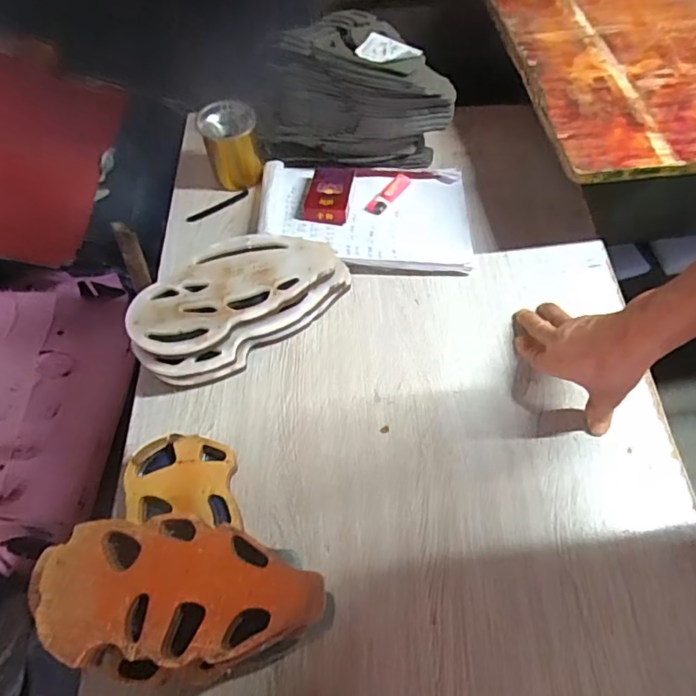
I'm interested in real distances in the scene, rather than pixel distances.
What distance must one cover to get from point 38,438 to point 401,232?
0.962 meters

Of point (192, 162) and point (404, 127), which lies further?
point (192, 162)

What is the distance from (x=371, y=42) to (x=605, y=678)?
71.6cm

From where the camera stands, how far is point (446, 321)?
0.644 m

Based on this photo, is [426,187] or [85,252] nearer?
[426,187]

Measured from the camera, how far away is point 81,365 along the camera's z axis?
1267 millimetres

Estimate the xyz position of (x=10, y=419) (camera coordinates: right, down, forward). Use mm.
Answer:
(-732, 155, 1169)

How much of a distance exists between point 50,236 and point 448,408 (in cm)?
136.3

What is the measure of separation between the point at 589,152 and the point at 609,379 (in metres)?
0.263

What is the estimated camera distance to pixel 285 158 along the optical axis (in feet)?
2.514

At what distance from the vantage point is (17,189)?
142.8 centimetres

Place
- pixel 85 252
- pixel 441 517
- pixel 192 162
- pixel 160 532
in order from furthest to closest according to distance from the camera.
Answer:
1. pixel 85 252
2. pixel 192 162
3. pixel 441 517
4. pixel 160 532

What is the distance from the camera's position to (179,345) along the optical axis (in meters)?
0.548

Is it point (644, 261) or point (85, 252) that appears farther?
point (644, 261)

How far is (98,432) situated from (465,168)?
39.92 inches

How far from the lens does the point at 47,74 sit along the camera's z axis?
1.486 m

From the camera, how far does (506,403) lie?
0.579 meters

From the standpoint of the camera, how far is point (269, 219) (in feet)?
2.240

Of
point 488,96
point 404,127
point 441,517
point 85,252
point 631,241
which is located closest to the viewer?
point 441,517

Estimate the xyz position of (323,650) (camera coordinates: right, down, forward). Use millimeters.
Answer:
(-21, 265, 466)

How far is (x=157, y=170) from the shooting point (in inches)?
58.41

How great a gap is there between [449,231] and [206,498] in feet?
1.452

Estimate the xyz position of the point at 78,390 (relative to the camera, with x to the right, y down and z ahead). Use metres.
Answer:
(-0.626, 0.098, 1.251)
